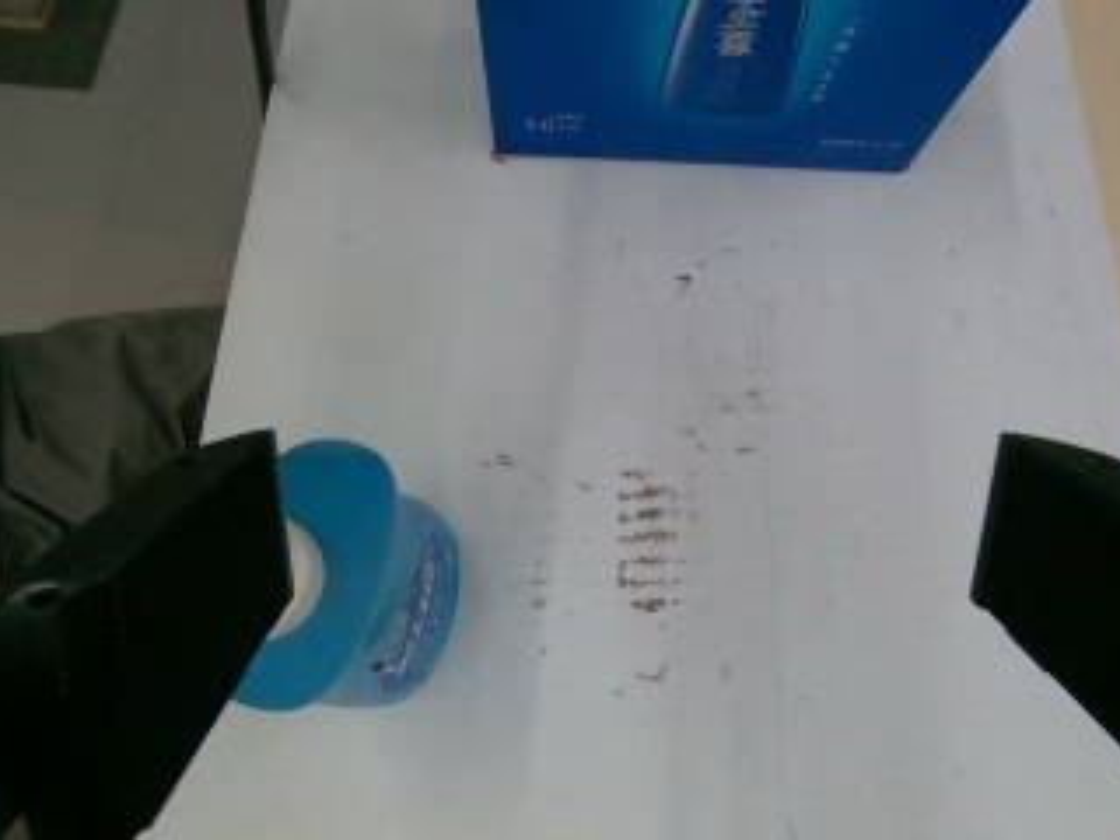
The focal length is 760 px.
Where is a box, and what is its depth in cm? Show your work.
Pixel: (729, 82)
Edges: (488, 85), (964, 85)
Apparent size = 964 - 488 = 476 px
Physical size ≈ 24.1 cm
Depth = focal length * physical size / apparent size = 760 * 24.1 / 476 = 38.5 cm
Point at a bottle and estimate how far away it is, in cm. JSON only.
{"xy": [358, 593], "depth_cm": 21.7}
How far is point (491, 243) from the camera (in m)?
0.434
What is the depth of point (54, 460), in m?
0.483
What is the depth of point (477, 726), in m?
0.357
